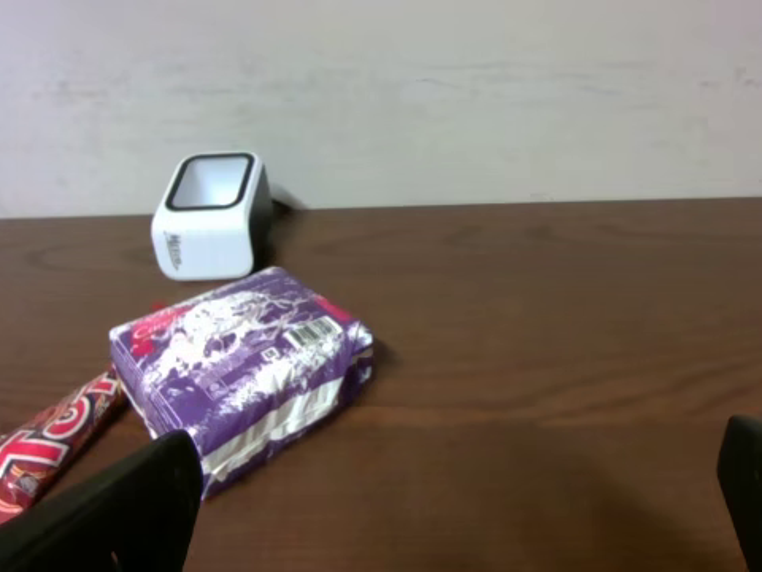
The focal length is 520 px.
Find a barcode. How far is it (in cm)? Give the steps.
Position in the image: (321, 328)
Edges: (290, 341), (334, 323)
Span in pixels = √((334 - 290)² + (341 - 323)²) = 48 px
Actual span ≈ 2.8 cm
Depth = focal length × actual span / span in pixels = 520 × 2.8 / 48 = 30.3 cm
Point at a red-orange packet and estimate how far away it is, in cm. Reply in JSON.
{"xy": [0, 477], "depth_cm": 26.7}
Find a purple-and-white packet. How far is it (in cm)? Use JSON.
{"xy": [243, 363], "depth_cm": 28.1}
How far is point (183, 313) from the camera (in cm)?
31.8
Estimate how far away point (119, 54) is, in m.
0.526
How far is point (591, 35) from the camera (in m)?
0.519
